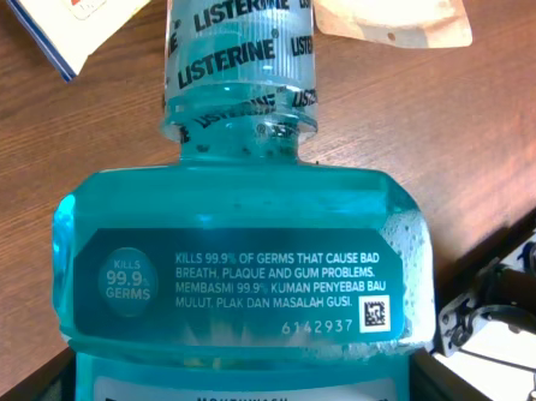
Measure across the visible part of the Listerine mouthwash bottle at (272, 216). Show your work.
Actual span ≈ 6.7 cm
Edge pixels: (55, 216), (421, 216)
Apparent span = 421 − 55 = 366 px
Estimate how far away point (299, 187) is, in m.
0.07
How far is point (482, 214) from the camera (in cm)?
47.1
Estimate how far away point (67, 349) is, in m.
0.08
